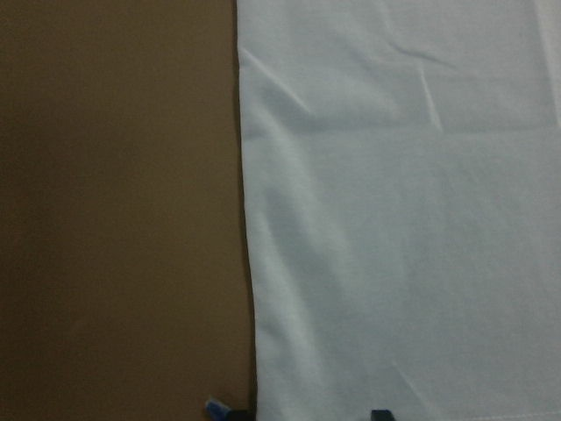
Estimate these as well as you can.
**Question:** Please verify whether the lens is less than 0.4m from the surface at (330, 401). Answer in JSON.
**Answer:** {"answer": true}

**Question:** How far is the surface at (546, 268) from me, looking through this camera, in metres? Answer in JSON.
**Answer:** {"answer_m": 0.173}

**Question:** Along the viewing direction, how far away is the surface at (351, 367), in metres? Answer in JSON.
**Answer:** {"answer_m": 0.160}

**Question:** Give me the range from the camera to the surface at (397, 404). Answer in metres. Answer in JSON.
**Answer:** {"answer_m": 0.159}

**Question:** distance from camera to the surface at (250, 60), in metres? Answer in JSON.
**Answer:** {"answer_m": 0.174}

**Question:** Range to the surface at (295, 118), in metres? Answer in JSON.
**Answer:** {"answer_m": 0.172}

